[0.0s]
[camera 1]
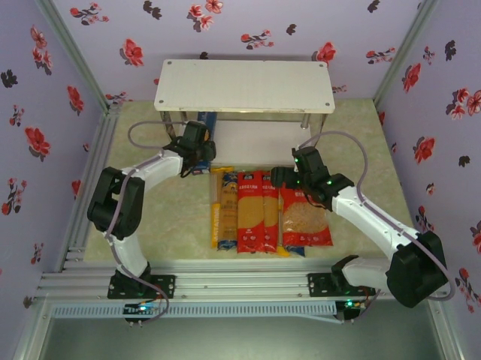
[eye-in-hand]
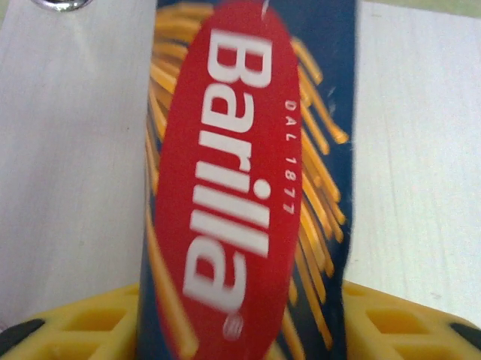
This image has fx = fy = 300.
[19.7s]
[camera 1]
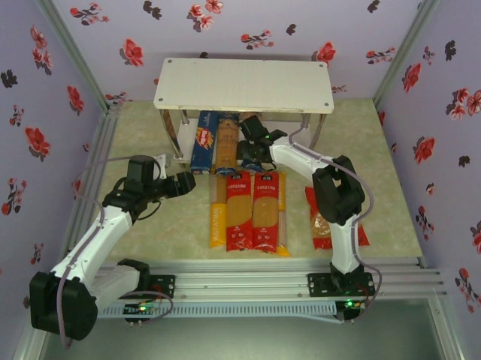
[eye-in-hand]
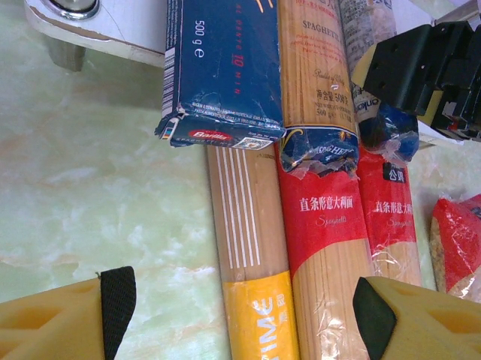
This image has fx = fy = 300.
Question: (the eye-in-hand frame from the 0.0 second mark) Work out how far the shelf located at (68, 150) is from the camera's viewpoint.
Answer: roughly 11.5 cm

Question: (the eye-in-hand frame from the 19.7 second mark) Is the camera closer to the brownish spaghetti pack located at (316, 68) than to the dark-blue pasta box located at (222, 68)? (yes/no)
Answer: no

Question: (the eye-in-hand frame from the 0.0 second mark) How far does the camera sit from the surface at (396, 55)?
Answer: roughly 15.6 cm

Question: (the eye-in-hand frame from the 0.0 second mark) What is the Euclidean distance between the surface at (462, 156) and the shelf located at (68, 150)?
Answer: roughly 18.0 cm

